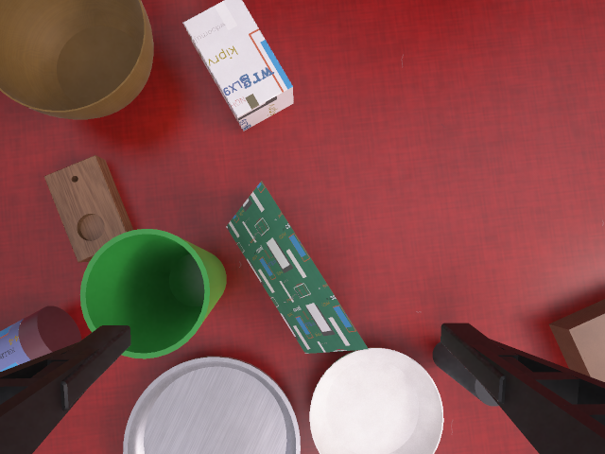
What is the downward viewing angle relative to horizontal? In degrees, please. 86 deg
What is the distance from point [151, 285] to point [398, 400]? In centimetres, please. 22.1 centimetres
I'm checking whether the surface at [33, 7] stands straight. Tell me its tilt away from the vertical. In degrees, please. 21 deg
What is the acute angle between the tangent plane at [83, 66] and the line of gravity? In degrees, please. 90 deg
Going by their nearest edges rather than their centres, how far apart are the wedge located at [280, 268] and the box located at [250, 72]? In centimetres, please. 6.4 centimetres
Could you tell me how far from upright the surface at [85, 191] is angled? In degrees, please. 90 deg
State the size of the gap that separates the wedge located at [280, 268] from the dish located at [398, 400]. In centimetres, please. 1.4 centimetres
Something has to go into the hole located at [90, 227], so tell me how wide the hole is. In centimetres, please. 2.2 centimetres
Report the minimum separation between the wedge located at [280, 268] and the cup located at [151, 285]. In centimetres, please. 1.9 centimetres
